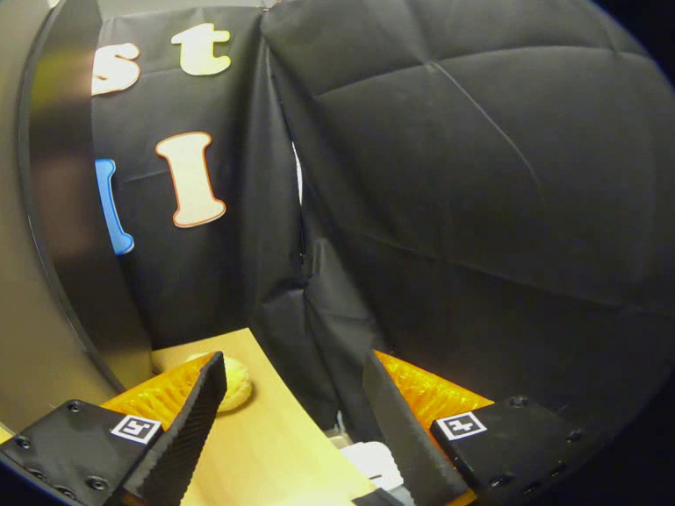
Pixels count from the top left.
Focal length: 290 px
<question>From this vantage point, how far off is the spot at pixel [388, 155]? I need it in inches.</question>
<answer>About 19.6in.</answer>
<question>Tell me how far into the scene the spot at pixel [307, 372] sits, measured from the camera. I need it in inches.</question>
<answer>About 41.1in.</answer>
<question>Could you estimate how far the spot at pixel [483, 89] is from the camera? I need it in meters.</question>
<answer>About 0.310m.</answer>
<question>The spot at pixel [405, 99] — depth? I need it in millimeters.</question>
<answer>About 412mm.</answer>
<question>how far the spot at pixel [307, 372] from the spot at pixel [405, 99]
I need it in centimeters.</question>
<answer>About 108.2cm.</answer>
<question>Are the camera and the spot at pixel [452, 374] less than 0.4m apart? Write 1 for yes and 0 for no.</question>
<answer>0</answer>
